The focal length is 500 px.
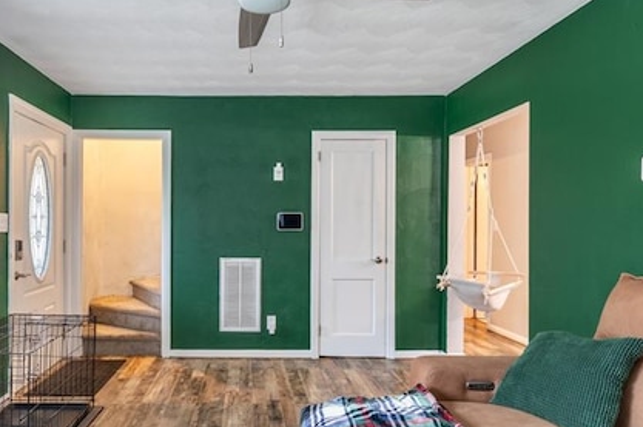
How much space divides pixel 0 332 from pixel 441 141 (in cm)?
404

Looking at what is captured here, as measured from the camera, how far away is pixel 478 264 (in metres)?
6.84

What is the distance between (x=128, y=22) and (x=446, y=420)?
270 cm

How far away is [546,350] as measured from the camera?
2.26 metres

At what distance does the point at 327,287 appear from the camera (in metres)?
4.77

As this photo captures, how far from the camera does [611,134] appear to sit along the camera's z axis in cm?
276

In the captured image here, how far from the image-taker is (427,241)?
492cm

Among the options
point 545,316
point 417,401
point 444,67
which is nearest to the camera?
point 417,401

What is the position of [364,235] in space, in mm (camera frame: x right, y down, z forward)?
(388, 208, 4807)

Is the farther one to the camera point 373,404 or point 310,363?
point 310,363

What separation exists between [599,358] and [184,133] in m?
3.73

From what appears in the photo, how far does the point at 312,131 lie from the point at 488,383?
296 cm

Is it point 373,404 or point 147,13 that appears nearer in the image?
point 373,404

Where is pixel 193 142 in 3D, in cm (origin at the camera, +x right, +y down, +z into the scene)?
(-122, -67, 463)

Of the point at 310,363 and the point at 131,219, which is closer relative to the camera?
the point at 310,363

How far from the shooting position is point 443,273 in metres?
4.89

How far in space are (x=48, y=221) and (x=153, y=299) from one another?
1.42 metres

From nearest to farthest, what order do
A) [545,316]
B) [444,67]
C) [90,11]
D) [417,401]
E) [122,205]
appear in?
[417,401] → [90,11] → [545,316] → [444,67] → [122,205]

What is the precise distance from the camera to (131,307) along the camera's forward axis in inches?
191

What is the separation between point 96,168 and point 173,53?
2702 mm

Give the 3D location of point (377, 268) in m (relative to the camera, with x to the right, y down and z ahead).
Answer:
(0.51, 0.53, 4.82)

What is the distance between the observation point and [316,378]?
4094 millimetres

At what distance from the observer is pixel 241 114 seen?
4.69 m
